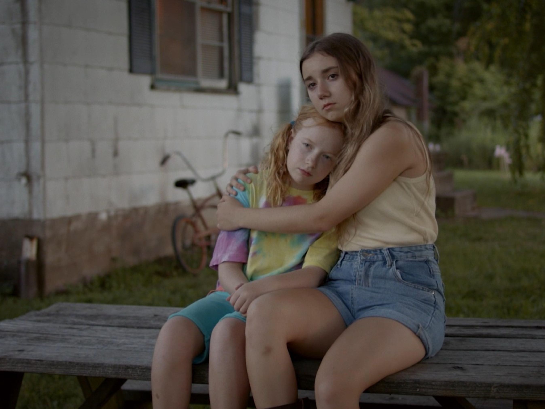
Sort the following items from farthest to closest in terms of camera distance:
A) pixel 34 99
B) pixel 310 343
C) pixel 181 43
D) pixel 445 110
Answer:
pixel 445 110 → pixel 181 43 → pixel 34 99 → pixel 310 343

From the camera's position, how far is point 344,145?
2.64 metres

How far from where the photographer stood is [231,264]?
107 inches

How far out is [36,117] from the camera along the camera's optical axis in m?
6.05

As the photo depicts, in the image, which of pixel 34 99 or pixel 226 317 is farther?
pixel 34 99

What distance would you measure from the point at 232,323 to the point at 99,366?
0.42 meters

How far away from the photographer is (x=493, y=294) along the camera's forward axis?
561 cm

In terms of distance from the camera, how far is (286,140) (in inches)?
109

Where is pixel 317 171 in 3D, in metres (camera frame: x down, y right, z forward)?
(-0.11, 0.15, 2.64)

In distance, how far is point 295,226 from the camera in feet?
8.50

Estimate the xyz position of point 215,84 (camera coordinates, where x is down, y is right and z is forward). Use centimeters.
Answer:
(-124, -58, 840)

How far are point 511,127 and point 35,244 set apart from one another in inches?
189

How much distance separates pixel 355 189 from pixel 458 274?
4103 millimetres

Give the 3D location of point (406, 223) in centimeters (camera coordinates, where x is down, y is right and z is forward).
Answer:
(6, 43, 257)

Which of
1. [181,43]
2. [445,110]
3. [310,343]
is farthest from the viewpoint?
[445,110]

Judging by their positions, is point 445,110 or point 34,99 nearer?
point 34,99

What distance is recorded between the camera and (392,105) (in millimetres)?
22425

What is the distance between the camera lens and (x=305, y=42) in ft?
35.9

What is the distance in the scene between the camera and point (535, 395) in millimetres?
2075

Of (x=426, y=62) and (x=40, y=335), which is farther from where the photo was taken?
(x=426, y=62)

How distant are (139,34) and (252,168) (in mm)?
4696

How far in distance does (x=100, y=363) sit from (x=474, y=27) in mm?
7943

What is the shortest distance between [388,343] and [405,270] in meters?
0.34
